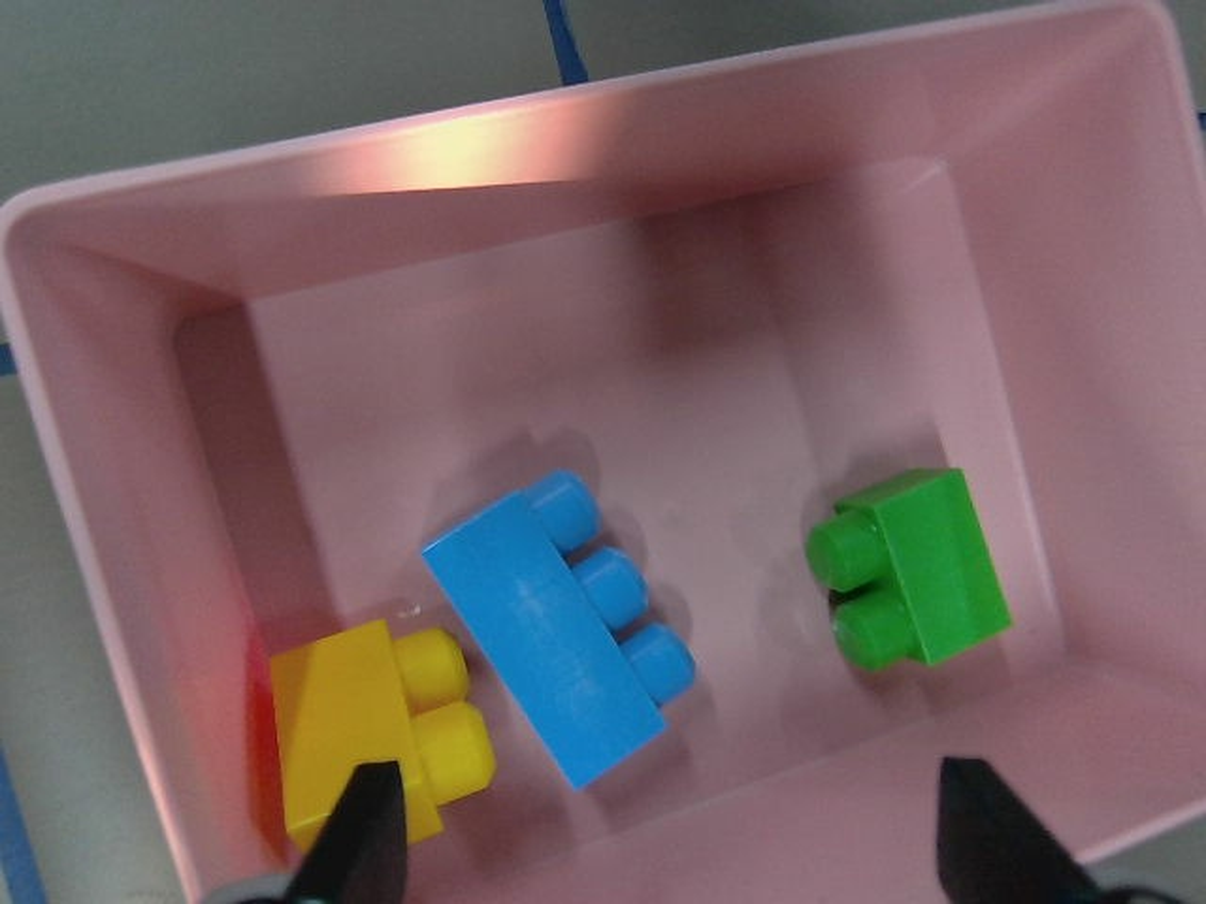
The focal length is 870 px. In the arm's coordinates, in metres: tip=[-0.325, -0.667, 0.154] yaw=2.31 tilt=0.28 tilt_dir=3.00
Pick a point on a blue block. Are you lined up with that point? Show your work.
Blue block: pixel (541, 616)
Going straight down, the gripper lands at: (564, 658)
Gap right in the picture ≈ -0.007 m
Gap up in the picture ≈ 0.015 m
Picture right, in the arm's axes = (cos(yaw), sin(yaw)) = (cos(2.31), sin(2.31)) = (-0.674, 0.739)
Picture up, in the arm's axes = (-sin(yaw), cos(yaw)) = (-0.739, -0.674)
Move = gap right × picture right + gap up × picture up = -0.007 × (-0.674, 0.739) + 0.015 × (-0.739, -0.674) = (-0.006, -0.015) m
Target = tip + move = (-0.325, -0.667) + (-0.006, -0.015) = (-0.331, -0.682) m
Length of the move = √((-0.006)² + (-0.015)²) = 0.016 m
Lined up (within 0.02 m)? 0.016 < 0.02, so yes
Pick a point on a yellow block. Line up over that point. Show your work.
Yellow block: pixel (362, 695)
Going straight down, the gripper lands at: (564, 658)
Gap right in the picture ≈ -0.064 m
Gap up in the picture ≈ -0.009 m
Picture right, in the arm's axes = (cos(yaw), sin(yaw)) = (cos(2.31), sin(2.31)) = (-0.674, 0.739)
Picture up, in the arm's axes = (-sin(yaw), cos(yaw)) = (-0.739, -0.674)
Move = gap right × picture right + gap up × picture up = -0.064 × (-0.674, 0.739) + (-0.009) × (-0.739, -0.674) = (0.050, -0.041) m
Target = tip + move = (-0.325, -0.667) + (0.050, -0.041) = (-0.275, -0.708) m
Length of the move = √(0.050² + (-0.041)²) = 0.065 m
Lined up before moving (within 0.02 m)? 0.065 ≥ 0.02, so no
